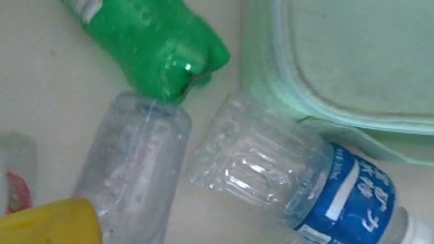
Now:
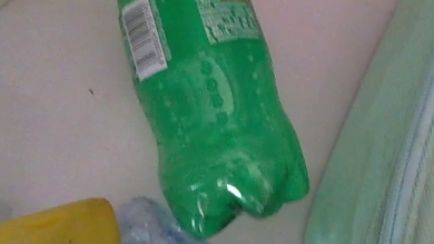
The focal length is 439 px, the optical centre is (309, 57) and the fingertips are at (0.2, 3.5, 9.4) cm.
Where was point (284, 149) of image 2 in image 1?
[202, 32]
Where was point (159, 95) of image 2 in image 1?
[105, 25]
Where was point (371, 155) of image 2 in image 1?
[259, 15]
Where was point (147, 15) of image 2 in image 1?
out of view
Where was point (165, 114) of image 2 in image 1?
[114, 36]
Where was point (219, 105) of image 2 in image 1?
[148, 17]
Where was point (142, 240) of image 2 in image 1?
[134, 118]
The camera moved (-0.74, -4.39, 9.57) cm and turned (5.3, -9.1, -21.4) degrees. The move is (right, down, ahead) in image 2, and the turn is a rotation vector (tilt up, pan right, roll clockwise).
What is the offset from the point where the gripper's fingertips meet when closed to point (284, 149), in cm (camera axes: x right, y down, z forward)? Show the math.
In image 1: (202, 32)
Lens distortion: small
With the camera's turn undone = (202, 32) rotated by (-5.3, 9.1, 21.4) degrees = (281, 48)
Shift in y = 48 - 149 = -101 px
Pixels from centre = 48 - 57 = -9 px
Depth = (focal length · move down - pixels from centre · move ahead) / shift = (439 · (-4.39) - (-9) · 9.57) / (-101) = (-1927.21 - (-86.13)) / (-101) = -1841.08 / (-101) = 18.2 cm
Right of the camera = (x - centre x) · depth / focal length = (284 - 309) · 18.2 / 439 = -1.0 cm
Down from the camera = (y - centre y) · depth / focal length = (149 - 57) · 18.2 / 439 = 3.8 cm
From the fingertips = (right, down, depth) - fingertips = (-1.0, 3.8, 18.2) - (0.2, 3.5, 9.4) = (-1.2, 0.3, 8.8) cm
Between the fingers? no
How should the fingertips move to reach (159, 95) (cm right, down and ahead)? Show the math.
In image 1: (105, 25)
Lens distortion: small
With the camera's turn undone = (105, 25) rotated by (-5.3, 9.1, 21.4) degrees = (201, 10)
Shift in y = 10 - 95 = -85 px
Pixels from centre = 10 - 57 = -47 px
Depth = (focal length · move down - pixels from centre · move ahead) / shift = (439 · (-4.39) - (-47) · 9.57) / (-85) = (-1927.21 - (-449.79)) / (-85) = -1477.42 / (-85) = 17.4 cm
Right of the camera = (x - centre x) · depth / focal length = (159 - 309) · 17.4 / 439 = -5.9 cm
Down from the camera = (y - centre y) · depth / focal length = (95 - 57) · 17.4 / 439 = 1.5 cm
From the fingertips = (right, down, depth) - fingertips = (-5.9, 1.5, 17.4) - (0.2, 3.5, 9.4) = (-6.1, -2.0, 8.0) cm
Between the fingers? no
